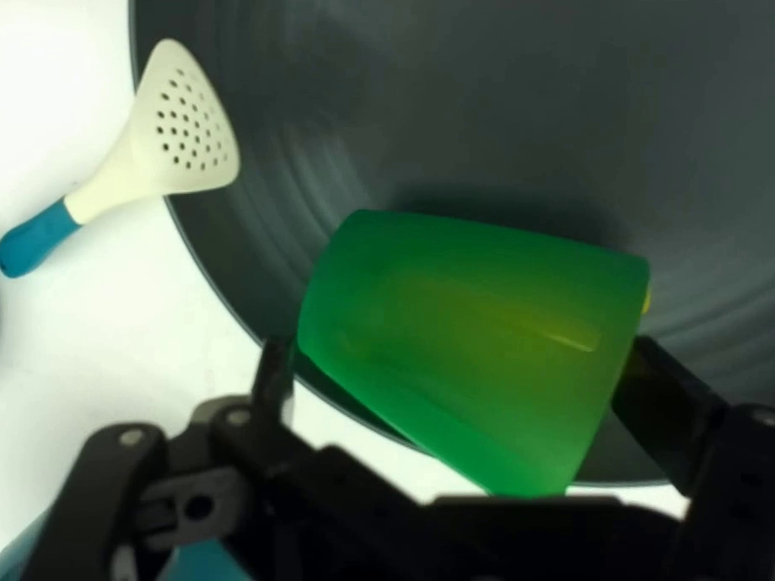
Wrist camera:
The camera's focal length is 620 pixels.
how far apart the white spatula located at column 174, row 156 and the green cup located at column 470, row 318
94 millimeters.

Before I pick it up, is the green cup located at column 470, row 318 wider than 200 millimeters? (yes/no)
No.

From this vantage point, how far off is the green cup located at column 470, row 318?
155 millimeters.

What's the depth to the white spatula located at column 174, row 156?
177 millimeters.

